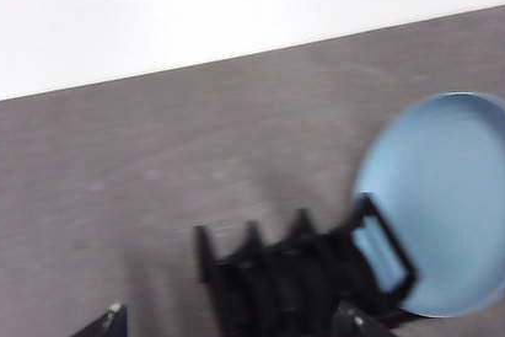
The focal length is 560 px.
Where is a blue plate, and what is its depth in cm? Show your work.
Location: (458, 172)
Edge pixels: (420, 103), (502, 294)
Size in pixels = sqrt((502 - 420)^2 + (294 - 103)^2) = 208 px
Real size ≈ 19.3 cm
Depth = focal length * real size / size in pixels = 560 * 19.3 / 208 = 52.0 cm
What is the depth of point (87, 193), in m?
0.666
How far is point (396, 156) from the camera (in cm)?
56.7
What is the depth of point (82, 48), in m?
0.771
